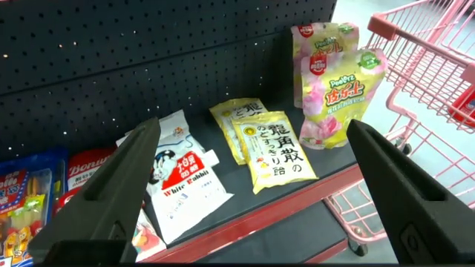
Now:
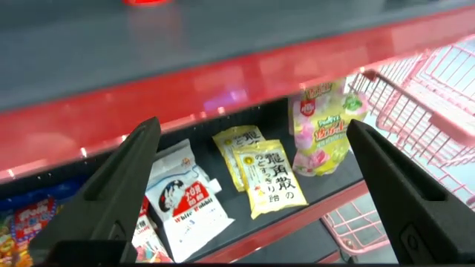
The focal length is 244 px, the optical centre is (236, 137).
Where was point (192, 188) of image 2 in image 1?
[185, 159]
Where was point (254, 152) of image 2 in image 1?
[256, 123]
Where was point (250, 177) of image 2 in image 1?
[252, 148]
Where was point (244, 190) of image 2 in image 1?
[245, 164]
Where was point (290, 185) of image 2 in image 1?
[297, 158]
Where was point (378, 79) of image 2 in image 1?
[397, 37]
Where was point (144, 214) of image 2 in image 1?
hidden
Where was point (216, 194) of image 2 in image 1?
[212, 167]
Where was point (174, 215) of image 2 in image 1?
[163, 188]
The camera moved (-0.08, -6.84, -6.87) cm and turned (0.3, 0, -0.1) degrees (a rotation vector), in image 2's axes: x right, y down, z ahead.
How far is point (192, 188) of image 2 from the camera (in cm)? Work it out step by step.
Same point in image 1: (185, 159)
Lens distortion: small
Without the rotation = (185, 159) rotated by (-0.3, 0, 0.1) degrees = (185, 160)
Parallax in y = 160 − 188 = -28 px
Pixels from centre = 160 − 137 = 23 px
Depth = (focal length × move down − pixels from centre × move ahead) / parallax = (244 × (-6.84) − 23 × (-6.87)) / (-28) = (-1668.96 − (-158.01)) / (-28) = -1510.95 / (-28) = 54.0 cm
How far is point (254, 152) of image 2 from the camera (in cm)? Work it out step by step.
Same point in image 1: (256, 123)
Lens distortion: small
Without the rotation = (256, 123) rotated by (-0.3, 0, 0.1) degrees = (256, 124)
Parallax in y = 124 − 152 = -28 px
Pixels from centre = 124 − 137 = -13 px
Depth = (focal length × move down − pixels from centre × move ahead) / parallax = (244 × (-6.84) − (-13) × (-6.87)) / (-28) = (-1668.96 − 89.31) / (-28) = -1758.27 / (-28) = 62.8 cm
